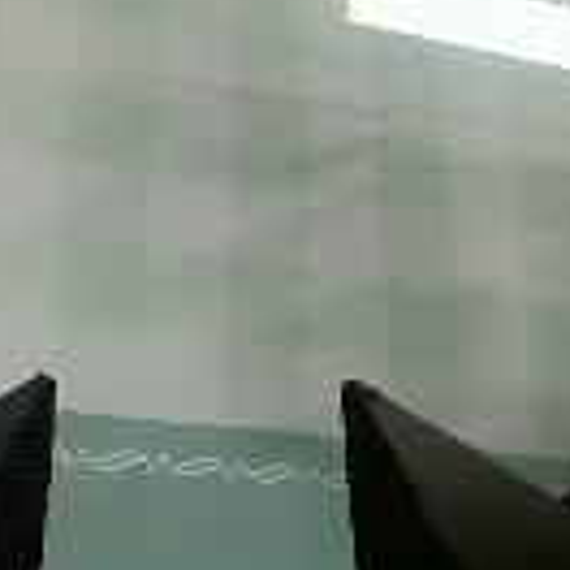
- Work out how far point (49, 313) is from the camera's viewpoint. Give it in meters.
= 0.441
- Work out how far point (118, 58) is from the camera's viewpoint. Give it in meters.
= 0.491
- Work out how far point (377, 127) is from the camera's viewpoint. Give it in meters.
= 0.528
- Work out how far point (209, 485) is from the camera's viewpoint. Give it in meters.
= 0.442
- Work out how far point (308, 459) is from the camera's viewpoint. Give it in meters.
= 0.460
